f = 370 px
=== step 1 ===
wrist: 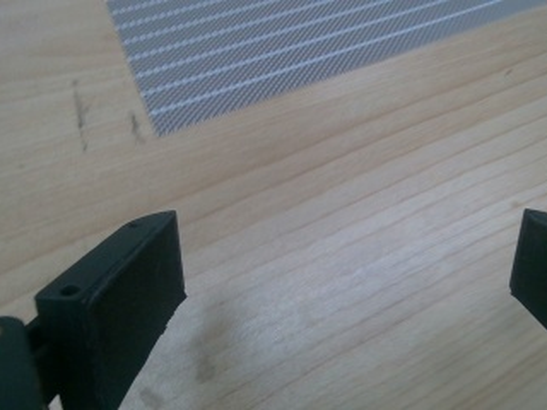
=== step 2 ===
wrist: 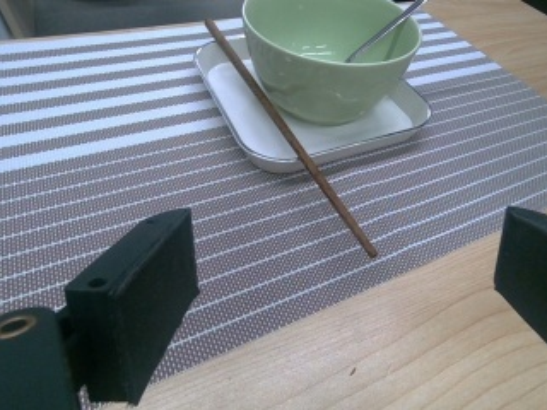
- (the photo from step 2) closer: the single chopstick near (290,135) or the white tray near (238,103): single chopstick
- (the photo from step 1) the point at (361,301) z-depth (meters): 0.12
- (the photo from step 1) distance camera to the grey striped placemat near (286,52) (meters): 0.18
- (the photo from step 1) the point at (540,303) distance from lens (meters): 0.08
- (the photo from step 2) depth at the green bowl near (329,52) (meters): 0.30
